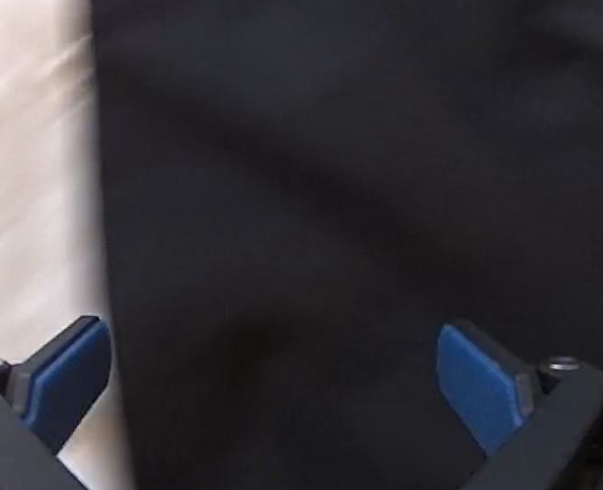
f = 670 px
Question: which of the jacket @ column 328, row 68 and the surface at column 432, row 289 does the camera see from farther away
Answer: jacket @ column 328, row 68

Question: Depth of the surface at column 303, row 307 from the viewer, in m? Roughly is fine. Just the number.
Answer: 0.21

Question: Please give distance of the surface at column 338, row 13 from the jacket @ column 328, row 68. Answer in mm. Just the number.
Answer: 36

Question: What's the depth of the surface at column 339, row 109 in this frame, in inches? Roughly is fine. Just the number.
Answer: 10

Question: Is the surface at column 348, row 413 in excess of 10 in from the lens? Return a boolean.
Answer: false

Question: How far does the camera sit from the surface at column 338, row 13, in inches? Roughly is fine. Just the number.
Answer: 11

